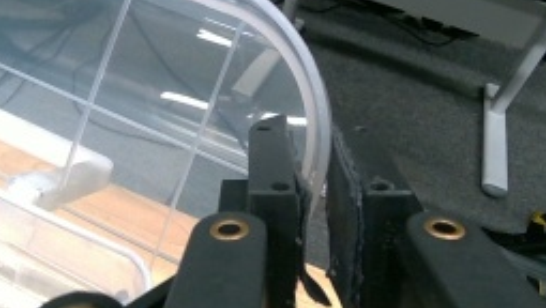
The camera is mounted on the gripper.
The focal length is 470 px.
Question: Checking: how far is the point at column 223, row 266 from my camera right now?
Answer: ~0.06 m

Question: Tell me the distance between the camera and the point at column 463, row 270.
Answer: ~0.06 m

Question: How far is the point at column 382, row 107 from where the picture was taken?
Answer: ~1.49 m

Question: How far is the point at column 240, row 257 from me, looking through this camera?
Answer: ~0.07 m

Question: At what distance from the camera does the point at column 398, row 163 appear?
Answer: ~1.35 m

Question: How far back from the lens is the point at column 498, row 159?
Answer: ~1.37 m

